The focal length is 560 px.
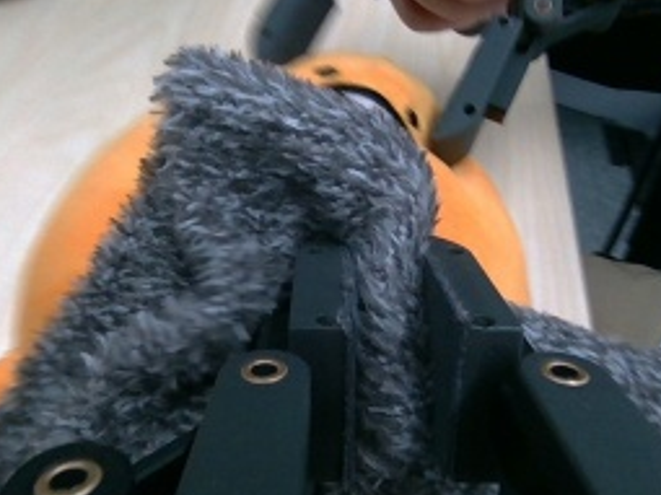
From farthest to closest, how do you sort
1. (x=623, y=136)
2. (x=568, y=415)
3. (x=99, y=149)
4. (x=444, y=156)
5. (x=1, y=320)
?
1. (x=623, y=136)
2. (x=99, y=149)
3. (x=1, y=320)
4. (x=444, y=156)
5. (x=568, y=415)

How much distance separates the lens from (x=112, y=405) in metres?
0.076

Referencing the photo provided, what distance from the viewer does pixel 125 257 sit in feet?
0.276

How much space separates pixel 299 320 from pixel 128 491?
0.026 metres

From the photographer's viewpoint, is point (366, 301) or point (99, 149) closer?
point (366, 301)

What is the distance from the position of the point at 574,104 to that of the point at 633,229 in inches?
41.66

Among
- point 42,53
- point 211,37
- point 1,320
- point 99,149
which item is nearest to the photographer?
point 1,320

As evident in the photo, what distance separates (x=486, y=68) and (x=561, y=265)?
0.135 meters

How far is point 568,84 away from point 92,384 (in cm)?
153.4

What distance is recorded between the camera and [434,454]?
79mm

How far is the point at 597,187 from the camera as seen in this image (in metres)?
1.342

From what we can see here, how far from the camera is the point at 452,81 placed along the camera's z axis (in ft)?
1.096

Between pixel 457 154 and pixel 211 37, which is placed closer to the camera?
pixel 457 154

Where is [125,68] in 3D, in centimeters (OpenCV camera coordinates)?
(-10.9, -9.5, 29.7)

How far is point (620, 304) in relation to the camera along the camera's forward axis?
36.8cm

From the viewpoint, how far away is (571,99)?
1.426 meters

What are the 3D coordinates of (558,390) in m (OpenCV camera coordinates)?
(0.025, 0.016, 0.063)

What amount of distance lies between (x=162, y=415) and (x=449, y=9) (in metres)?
0.193

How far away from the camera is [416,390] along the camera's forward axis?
7.9 cm

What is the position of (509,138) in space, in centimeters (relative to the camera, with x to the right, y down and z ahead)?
(9.8, -6.0, 30.8)

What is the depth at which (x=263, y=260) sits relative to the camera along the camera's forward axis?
0.275 ft

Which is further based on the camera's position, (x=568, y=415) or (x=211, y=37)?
(x=211, y=37)

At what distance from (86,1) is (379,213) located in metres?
0.326
